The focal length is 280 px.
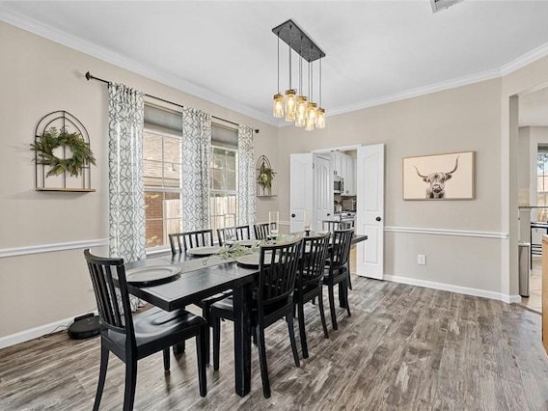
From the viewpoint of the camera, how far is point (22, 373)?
2075 mm

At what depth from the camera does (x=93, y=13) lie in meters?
2.46

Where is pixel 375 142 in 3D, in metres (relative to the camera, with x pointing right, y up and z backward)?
(1.66, 1.03, -4.49)

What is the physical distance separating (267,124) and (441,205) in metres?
3.32

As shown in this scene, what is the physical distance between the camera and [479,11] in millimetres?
2373

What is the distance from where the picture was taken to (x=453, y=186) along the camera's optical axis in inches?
149

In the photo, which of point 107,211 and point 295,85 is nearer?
point 107,211

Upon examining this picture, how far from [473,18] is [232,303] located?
321 centimetres

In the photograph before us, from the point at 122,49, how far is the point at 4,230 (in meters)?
2.11

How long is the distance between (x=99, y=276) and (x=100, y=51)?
2.67 metres

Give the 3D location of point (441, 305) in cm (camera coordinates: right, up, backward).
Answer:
(204, -122, -336)

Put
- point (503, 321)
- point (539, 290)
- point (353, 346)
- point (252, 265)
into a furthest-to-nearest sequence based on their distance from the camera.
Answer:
point (539, 290)
point (503, 321)
point (353, 346)
point (252, 265)

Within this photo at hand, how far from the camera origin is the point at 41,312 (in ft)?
8.64

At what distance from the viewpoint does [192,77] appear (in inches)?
146

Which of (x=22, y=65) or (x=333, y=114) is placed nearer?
(x=22, y=65)

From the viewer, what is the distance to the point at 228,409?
171cm

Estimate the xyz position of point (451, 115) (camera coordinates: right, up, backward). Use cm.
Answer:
(247, 126, -383)

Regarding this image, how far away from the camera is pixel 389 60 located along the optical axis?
127 inches

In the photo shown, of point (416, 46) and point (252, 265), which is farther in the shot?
point (416, 46)

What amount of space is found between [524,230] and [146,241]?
5384 millimetres

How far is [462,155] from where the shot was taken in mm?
3720

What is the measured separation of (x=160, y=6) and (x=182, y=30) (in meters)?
0.34

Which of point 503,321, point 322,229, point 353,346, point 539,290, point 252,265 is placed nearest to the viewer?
point 252,265
